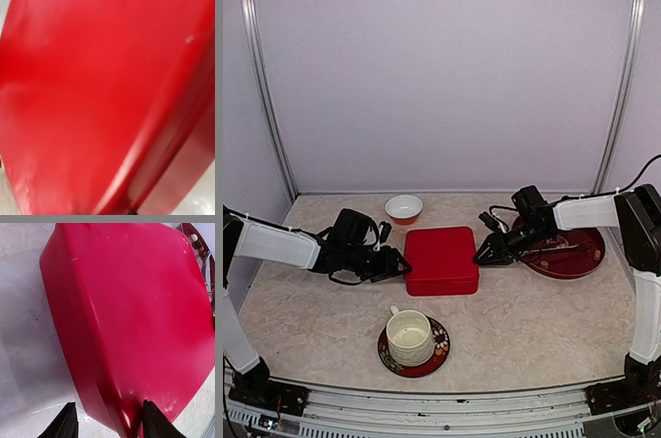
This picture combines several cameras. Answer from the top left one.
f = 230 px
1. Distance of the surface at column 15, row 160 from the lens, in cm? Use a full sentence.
The camera is separated from the surface at column 15, row 160 by 13.9 cm.
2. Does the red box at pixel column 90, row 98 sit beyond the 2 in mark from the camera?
Yep.
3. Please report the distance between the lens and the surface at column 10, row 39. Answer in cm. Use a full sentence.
The camera sees the surface at column 10, row 39 at a depth of 16.8 cm.
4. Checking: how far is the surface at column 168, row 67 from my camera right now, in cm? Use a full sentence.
The z-distance from the camera to the surface at column 168, row 67 is 6.1 cm.
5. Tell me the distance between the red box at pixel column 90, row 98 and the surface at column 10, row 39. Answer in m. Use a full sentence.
A string stretched from the red box at pixel column 90, row 98 to the surface at column 10, row 39 would measure 0.120 m.
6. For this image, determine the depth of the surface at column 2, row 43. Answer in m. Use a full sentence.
The surface at column 2, row 43 lies at roughly 0.187 m from the camera.
